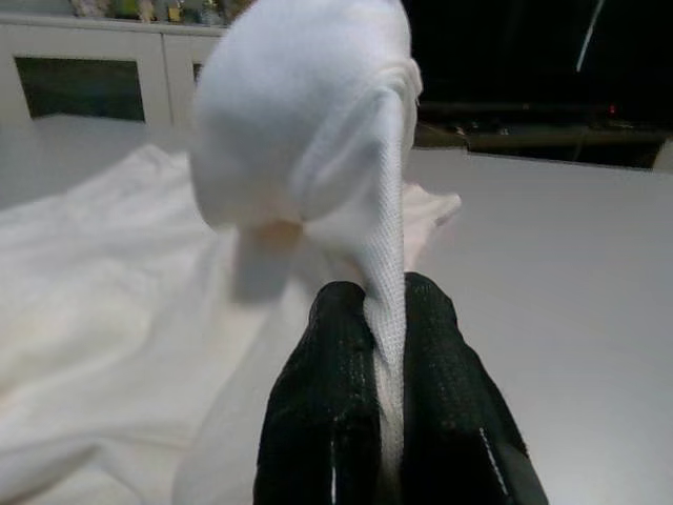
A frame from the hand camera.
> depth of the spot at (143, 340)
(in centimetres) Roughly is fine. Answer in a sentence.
The depth of the spot at (143, 340) is 24 cm.
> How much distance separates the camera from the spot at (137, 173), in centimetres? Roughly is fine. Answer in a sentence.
The spot at (137, 173) lies at roughly 54 cm from the camera.
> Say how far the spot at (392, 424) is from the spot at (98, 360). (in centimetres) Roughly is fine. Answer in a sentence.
The Euclidean distance from the spot at (392, 424) to the spot at (98, 360) measures 22 cm.
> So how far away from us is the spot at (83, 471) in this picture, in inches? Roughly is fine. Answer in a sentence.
The spot at (83, 471) has a depth from the camera of 7 in.
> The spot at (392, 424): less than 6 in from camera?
Yes
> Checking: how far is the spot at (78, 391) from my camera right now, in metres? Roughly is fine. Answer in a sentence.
Seen from the camera, the spot at (78, 391) lies at a depth of 0.21 m.
